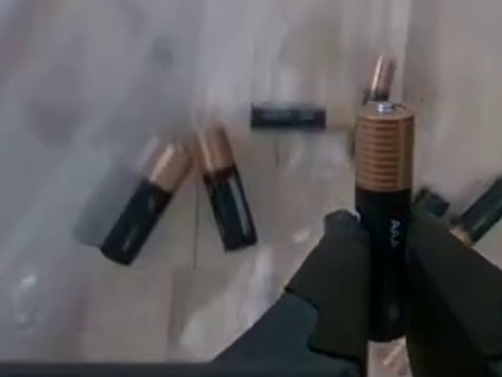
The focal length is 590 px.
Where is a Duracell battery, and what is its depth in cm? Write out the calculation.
Location: (113, 227)
Opposite edges: (99, 249), (165, 145)
Span in pixels = sqrt((165 - 99)**2 + (249 - 145)**2) = 123 px
True span ~ 4.8 cm
Distance from the camera = focal length * true span / span in pixels = 590 * 4.8 / 123 = 23.0 cm
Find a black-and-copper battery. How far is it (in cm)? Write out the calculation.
Location: (214, 147)
Opposite edges: (207, 127), (242, 247)
Span in pixels = sqrt((242 - 207)**2 + (247 - 127)**2) = 125 px
True span ~ 5.1 cm
Distance from the camera = focal length * true span / span in pixels = 590 * 5.1 / 125 = 24.1 cm
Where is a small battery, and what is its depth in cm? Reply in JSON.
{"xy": [497, 202], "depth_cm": 26.0}
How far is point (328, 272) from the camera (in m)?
0.079
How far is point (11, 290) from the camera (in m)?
0.232
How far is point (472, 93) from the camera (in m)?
0.271
